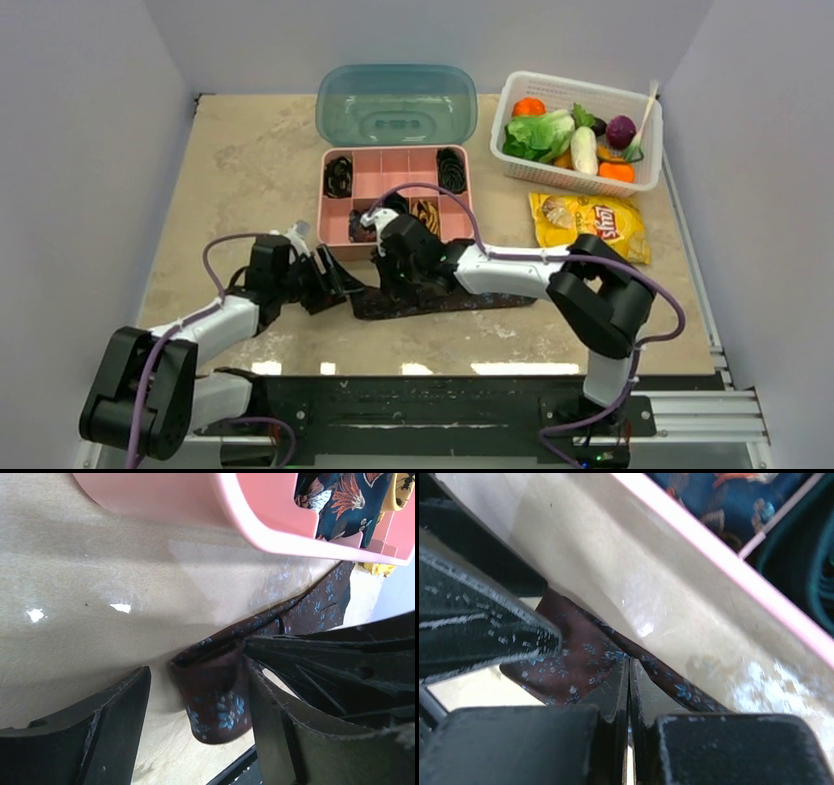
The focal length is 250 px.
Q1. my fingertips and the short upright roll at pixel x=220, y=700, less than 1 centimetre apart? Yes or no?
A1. no

